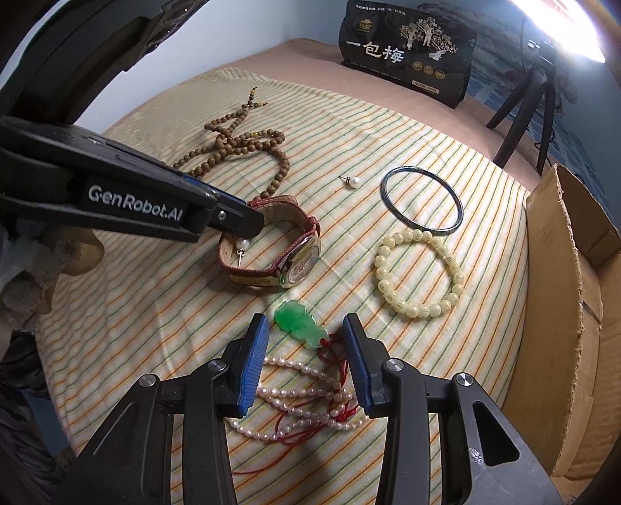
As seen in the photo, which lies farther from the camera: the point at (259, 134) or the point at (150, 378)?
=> the point at (259, 134)
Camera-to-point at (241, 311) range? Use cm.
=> about 13 cm
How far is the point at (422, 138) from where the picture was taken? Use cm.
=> about 20 cm
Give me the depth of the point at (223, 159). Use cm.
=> about 19 cm
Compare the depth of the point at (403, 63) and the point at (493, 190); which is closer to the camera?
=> the point at (493, 190)
